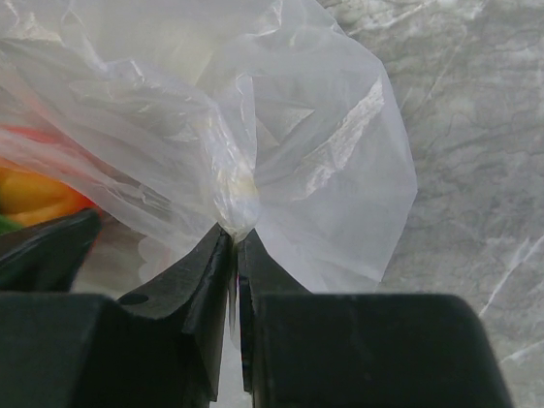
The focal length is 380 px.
Operator: In this picture, the plastic bag seen at [210, 90] is left of the gripper or right?
Robot: left
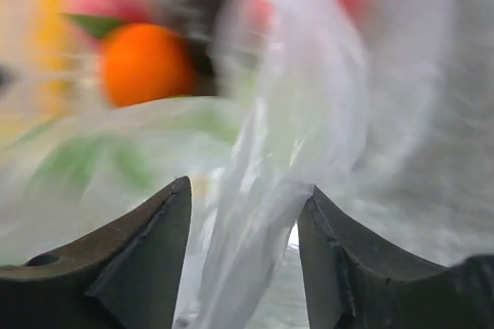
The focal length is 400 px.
Operator: In this picture, the orange fruit seen at [147, 66] is left of the gripper or right?
Robot: left
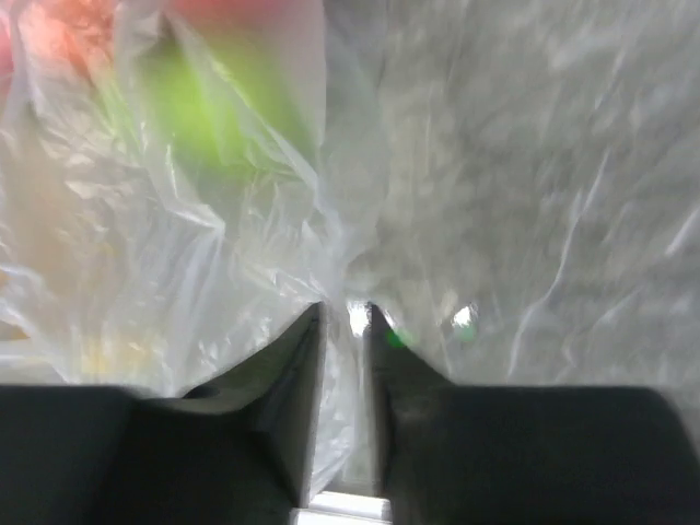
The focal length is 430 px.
Operator: In this picture, the plastic bag seen at [166, 245] is left of the gripper or right?
Robot: left
